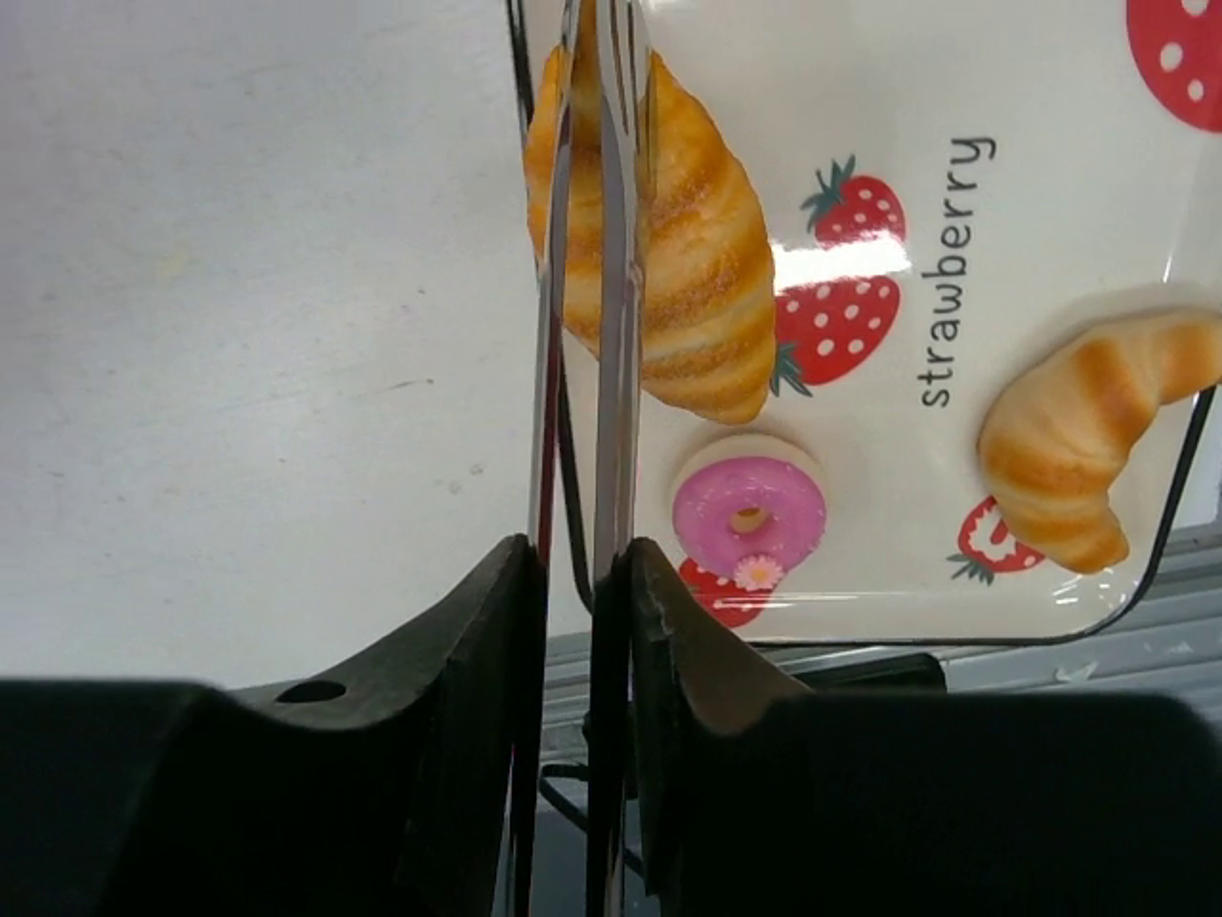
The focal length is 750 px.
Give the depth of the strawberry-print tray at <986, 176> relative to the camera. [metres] 0.278 metres.
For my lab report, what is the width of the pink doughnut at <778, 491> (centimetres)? 6.6 centimetres.
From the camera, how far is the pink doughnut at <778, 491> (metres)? 0.311 metres.
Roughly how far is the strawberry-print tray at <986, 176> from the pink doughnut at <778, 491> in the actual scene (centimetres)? 14.3 centimetres.
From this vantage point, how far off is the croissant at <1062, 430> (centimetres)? 28.3 centimetres.
